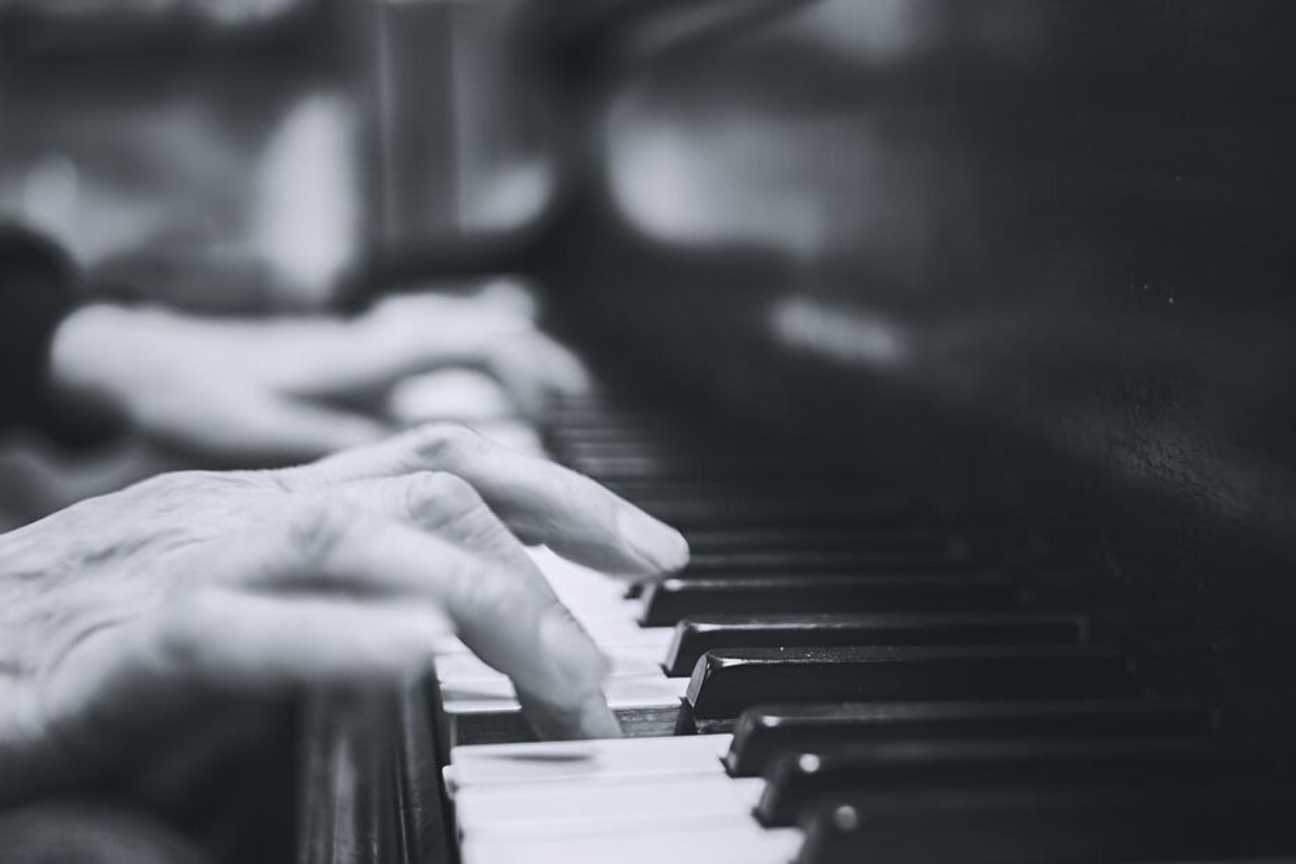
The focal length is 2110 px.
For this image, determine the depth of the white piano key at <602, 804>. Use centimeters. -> Approximately 37.2 cm
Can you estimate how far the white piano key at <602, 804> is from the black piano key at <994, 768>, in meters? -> Approximately 0.069 m
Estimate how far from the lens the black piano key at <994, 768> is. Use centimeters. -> Approximately 37.0 cm
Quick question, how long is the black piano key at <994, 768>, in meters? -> Approximately 0.085 m
